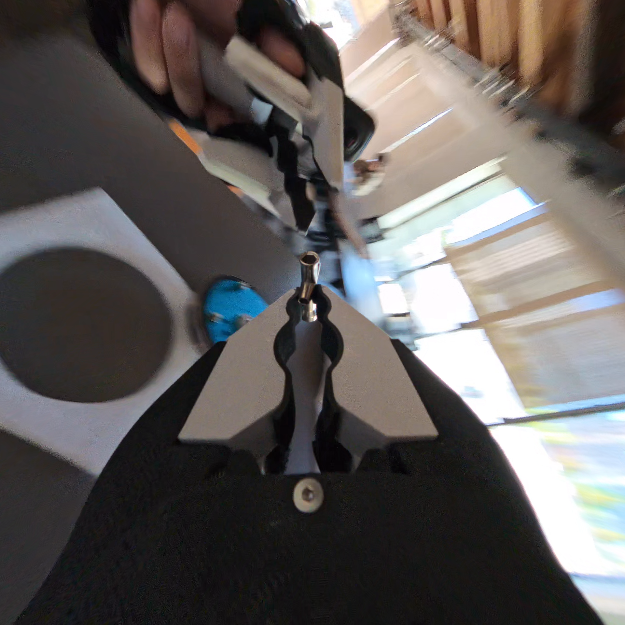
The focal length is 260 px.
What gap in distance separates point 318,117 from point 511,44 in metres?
5.59

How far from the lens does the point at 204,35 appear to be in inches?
5.67

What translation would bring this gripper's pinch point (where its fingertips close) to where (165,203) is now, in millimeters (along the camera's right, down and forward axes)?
(-128, -82, 77)

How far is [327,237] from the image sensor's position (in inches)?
116.52

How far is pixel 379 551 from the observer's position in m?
0.04

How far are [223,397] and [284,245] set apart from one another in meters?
0.34

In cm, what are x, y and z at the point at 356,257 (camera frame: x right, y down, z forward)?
(41.0, -50.9, 241.7)

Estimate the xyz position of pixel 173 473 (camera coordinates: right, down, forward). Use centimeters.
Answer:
(-3.0, 3.5, 5.7)

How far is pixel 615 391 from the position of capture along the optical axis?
8.025ft

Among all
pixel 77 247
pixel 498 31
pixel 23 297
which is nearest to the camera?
pixel 23 297

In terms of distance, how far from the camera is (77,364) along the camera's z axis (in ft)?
0.46

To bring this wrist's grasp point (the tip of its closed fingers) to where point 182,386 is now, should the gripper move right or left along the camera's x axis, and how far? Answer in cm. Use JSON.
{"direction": "left", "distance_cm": 3.7}

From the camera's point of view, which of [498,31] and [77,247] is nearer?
[77,247]

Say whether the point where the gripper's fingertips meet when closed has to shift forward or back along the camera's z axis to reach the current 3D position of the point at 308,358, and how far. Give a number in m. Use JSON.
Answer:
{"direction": "forward", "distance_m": 0.177}

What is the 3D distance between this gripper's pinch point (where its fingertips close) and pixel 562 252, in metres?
4.33

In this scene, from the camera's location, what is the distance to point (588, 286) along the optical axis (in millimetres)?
2889

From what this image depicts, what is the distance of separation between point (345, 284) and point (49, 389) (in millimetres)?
1804

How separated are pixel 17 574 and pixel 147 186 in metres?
0.24

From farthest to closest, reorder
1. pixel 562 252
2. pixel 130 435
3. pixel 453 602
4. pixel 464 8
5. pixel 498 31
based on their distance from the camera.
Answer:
pixel 464 8 > pixel 498 31 > pixel 562 252 > pixel 130 435 > pixel 453 602

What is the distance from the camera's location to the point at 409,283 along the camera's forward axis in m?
4.36

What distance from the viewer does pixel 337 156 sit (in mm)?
123

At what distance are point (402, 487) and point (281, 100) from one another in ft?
0.52

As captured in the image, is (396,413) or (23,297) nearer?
(396,413)

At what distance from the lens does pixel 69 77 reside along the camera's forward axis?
19.5cm

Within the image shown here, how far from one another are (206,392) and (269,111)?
0.19 m

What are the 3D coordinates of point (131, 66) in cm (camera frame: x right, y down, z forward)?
(-10.2, -13.8, 14.8)

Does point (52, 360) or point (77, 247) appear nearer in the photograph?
point (52, 360)
